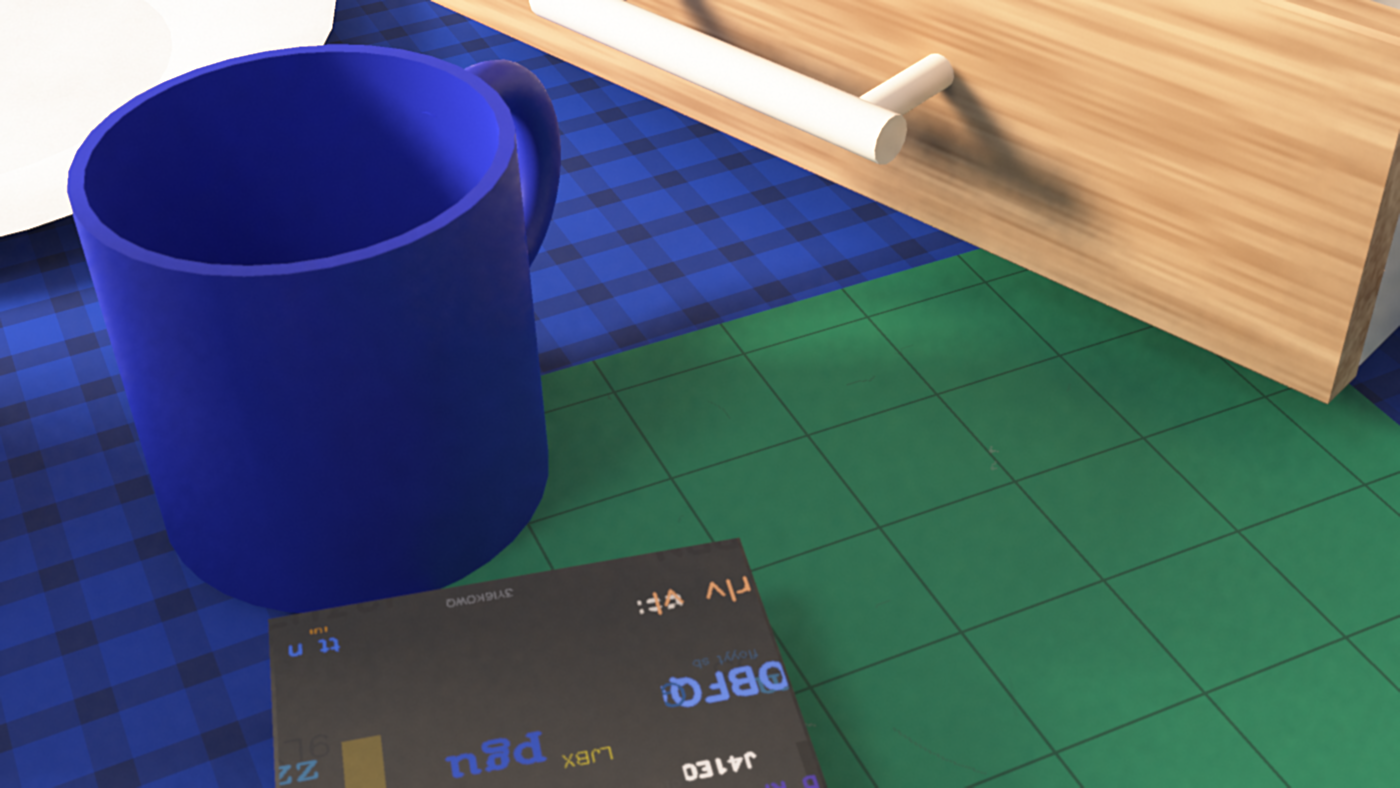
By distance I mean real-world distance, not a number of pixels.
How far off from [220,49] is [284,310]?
23.8cm

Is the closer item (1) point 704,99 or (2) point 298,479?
(2) point 298,479

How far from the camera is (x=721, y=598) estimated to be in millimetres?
308

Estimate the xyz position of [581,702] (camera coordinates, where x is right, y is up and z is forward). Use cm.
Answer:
(-2.0, -5.1, 29.0)

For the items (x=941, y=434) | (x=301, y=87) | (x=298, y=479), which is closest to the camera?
(x=298, y=479)

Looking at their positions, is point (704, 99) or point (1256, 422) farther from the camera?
point (704, 99)

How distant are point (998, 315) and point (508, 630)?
16.2 cm

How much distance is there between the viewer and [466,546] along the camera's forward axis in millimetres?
345

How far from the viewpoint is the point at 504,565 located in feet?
1.154

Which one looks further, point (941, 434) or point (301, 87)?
point (941, 434)

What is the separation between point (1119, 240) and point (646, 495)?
0.114 meters

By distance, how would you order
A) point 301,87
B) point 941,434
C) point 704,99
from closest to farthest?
point 301,87 → point 941,434 → point 704,99

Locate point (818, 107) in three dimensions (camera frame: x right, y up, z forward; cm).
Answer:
(2.5, 6.0, 36.6)

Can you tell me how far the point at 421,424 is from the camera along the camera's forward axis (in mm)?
321

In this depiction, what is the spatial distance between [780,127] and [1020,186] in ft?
0.231

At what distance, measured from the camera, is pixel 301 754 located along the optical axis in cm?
28.3

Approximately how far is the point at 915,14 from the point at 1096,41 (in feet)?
0.150

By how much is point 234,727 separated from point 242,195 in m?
0.112

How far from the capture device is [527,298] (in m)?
0.341

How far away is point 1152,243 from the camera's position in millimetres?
366

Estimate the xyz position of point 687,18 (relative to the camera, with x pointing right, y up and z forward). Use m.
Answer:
(-0.003, 0.093, 0.433)

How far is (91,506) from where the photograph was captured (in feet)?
1.212

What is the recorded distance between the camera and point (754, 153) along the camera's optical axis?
1.556 feet
